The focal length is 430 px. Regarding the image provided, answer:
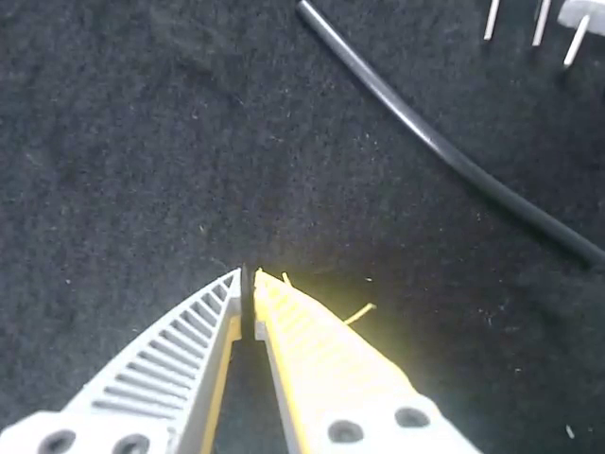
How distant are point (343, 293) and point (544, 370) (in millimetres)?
56

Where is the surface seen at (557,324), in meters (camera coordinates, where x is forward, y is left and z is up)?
(0.115, -0.071, -0.028)

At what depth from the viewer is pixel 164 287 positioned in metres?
0.123

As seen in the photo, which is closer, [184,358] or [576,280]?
[184,358]

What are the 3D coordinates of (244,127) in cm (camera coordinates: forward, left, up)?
(12.3, 1.4, 2.7)

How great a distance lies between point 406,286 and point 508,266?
0.089 feet

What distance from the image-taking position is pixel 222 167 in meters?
0.123

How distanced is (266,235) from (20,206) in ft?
0.242

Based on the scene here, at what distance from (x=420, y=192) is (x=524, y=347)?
0.163 feet

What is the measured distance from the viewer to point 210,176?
0.404 ft

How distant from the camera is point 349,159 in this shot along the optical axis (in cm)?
12.0

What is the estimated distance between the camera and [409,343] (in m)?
0.118

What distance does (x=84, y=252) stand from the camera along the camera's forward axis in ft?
0.412

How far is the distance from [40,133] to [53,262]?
0.038 meters

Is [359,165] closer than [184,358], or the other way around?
[184,358]

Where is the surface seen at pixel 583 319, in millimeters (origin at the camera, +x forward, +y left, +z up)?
(114, -77, -26)

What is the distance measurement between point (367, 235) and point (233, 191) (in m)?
0.040

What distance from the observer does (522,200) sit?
0.116 meters

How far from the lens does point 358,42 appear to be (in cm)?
12.1

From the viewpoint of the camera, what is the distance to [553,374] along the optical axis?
0.376 feet
